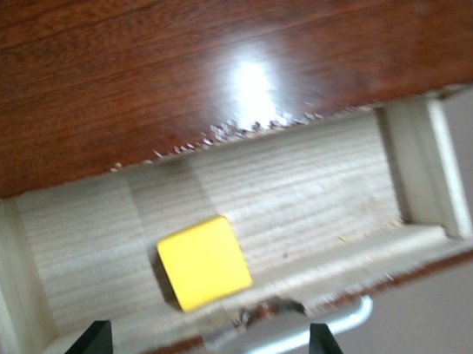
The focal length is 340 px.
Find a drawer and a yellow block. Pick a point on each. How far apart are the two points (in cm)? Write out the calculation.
Drawer: at (344, 207), depth ~ 27.8 cm
Yellow block: at (202, 258), depth ~ 21.4 cm
Difference across the image ~ 11.6 cm
Depth difference = 27.8 - 21.4 = 6.4 cm
Total distance = sqrt(difference across the image**2 + depth difference**2) = sqrt(11.6**2 + 6.4**2) = 13.2 cm
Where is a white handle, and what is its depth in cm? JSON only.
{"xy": [347, 318], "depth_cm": 25.2}
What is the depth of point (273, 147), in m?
0.269
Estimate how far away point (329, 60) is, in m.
0.187
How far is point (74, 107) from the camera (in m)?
0.170
